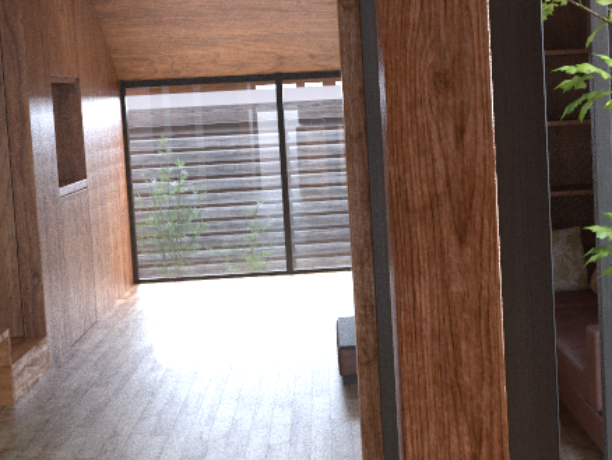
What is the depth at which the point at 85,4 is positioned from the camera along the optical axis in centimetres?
831

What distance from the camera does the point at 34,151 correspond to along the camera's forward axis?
662 cm

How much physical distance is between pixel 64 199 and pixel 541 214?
249 inches

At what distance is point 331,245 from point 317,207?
31 cm

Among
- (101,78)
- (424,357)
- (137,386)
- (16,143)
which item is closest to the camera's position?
(424,357)

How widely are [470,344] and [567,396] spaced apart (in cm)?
390

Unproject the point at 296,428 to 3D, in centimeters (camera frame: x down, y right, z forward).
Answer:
(82, -3, 515)

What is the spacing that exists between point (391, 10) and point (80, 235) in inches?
265

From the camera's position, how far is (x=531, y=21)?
1190mm

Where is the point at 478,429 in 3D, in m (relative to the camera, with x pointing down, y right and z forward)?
(0.19, 0.16, 1.18)

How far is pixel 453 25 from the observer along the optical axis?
1136mm

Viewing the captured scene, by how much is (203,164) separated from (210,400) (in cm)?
409

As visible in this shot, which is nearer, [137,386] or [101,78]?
[137,386]

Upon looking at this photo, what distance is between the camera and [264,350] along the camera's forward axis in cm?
680

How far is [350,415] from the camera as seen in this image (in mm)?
5286

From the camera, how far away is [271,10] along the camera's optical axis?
877 centimetres

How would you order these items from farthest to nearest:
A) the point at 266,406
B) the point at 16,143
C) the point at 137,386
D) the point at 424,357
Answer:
1. the point at 16,143
2. the point at 137,386
3. the point at 266,406
4. the point at 424,357

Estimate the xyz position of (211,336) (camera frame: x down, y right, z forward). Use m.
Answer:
(0.62, -0.54, 7.31)

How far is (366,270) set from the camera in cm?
328

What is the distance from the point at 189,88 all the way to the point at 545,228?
8.49m

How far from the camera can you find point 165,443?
5.06m

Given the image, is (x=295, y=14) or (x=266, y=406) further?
(x=295, y=14)

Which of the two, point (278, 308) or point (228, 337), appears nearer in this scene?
point (228, 337)
